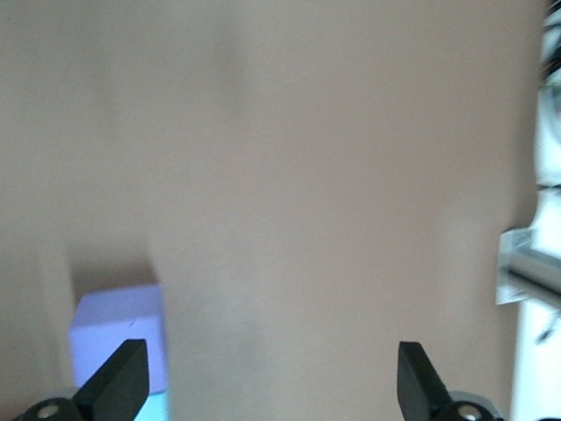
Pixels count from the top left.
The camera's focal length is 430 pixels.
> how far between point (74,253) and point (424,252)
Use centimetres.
30.7 cm
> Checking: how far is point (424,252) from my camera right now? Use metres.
0.407 m
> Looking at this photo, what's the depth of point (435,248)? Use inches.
16.1 in
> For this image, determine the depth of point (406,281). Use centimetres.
40.8 cm
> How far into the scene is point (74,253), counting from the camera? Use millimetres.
334 mm
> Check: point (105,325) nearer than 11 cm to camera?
no
